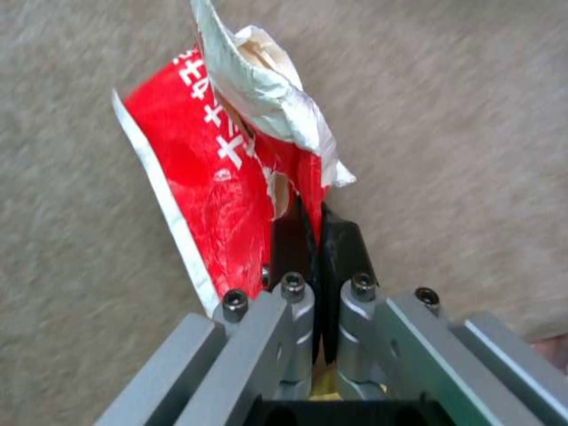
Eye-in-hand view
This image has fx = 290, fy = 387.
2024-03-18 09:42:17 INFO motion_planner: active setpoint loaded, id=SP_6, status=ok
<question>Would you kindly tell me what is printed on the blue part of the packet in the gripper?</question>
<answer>The packet is red, not blue, with white markings.</answer>
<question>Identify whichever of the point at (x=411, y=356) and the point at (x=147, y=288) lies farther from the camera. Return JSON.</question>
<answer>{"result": "point at (x=147, y=288)"}</answer>
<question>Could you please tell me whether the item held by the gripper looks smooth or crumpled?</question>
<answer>It looks crumpled and torn.</answer>
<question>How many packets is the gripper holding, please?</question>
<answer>Just one.</answer>
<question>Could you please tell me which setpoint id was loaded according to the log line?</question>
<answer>The loaded setpoint id is SP_6.</answer>
